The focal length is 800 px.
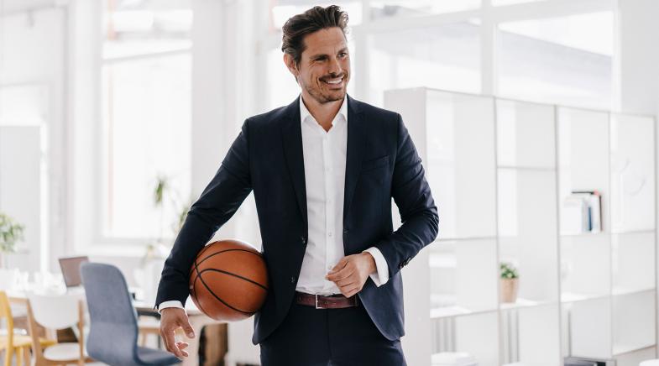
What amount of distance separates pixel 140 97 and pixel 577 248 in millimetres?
3989

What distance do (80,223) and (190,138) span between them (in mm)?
1253

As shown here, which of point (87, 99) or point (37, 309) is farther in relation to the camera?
point (87, 99)

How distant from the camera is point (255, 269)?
2008 millimetres

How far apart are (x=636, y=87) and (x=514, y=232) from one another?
3.67 ft

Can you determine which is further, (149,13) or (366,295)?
(149,13)

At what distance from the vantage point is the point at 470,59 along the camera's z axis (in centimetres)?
500

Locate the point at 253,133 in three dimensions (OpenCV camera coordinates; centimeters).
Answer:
(-19, -13, 205)

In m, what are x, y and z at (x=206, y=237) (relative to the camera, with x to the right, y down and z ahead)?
(-0.32, 0.14, 2.05)

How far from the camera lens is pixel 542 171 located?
3951 millimetres

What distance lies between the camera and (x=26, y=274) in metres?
5.59

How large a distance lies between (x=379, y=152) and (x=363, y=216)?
0.17 m

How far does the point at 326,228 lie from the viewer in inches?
76.4

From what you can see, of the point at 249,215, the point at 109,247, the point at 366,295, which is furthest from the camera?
the point at 109,247

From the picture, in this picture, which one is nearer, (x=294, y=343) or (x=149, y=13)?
(x=294, y=343)

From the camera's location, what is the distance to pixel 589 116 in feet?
13.8

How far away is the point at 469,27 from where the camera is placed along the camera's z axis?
499cm

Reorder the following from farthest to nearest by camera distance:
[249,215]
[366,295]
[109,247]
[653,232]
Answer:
[109,247] → [249,215] → [653,232] → [366,295]

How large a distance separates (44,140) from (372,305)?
5658 mm

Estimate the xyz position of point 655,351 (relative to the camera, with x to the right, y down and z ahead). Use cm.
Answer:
(175, 91, 430)

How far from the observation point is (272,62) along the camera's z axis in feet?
19.5

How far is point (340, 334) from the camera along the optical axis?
1909 millimetres

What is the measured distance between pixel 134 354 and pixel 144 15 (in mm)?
3427
